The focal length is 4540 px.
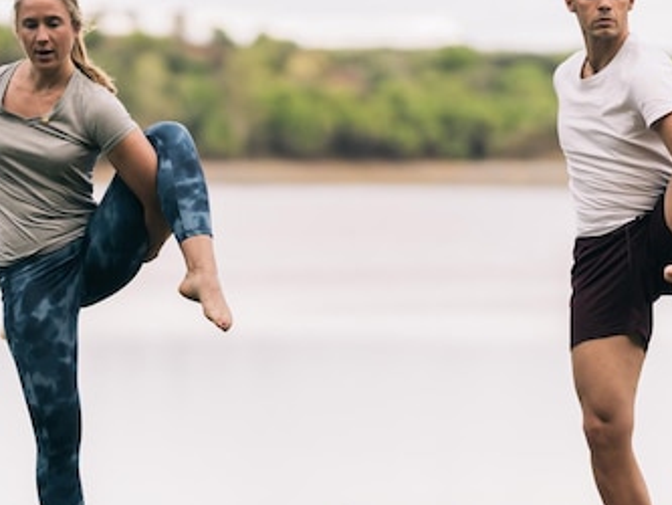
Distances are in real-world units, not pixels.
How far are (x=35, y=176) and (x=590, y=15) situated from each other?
222 centimetres

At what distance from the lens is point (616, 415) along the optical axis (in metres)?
17.4

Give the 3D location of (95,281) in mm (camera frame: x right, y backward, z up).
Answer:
(-914, -17313, -111)

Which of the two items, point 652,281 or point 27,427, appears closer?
point 652,281

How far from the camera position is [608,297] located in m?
17.5

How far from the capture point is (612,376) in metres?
17.4

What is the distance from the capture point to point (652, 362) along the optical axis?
65.7m

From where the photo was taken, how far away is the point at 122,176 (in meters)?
16.8

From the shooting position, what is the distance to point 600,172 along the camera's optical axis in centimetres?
1758

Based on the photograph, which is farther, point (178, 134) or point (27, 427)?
point (27, 427)

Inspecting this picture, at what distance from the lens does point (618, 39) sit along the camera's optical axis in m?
17.5

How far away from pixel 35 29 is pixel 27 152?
468 millimetres

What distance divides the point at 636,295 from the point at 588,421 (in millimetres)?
532

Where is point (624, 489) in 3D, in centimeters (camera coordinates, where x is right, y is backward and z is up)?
(112, -1765, -92)

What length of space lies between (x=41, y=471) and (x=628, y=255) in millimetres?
2397

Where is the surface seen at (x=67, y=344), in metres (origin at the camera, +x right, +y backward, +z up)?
(-1.01, -17.09, -0.35)

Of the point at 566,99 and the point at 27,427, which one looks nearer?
the point at 566,99

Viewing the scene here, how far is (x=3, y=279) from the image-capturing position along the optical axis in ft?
57.2

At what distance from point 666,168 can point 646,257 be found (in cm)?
36

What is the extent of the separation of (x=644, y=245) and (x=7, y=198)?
8.01 ft

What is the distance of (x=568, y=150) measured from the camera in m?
17.8
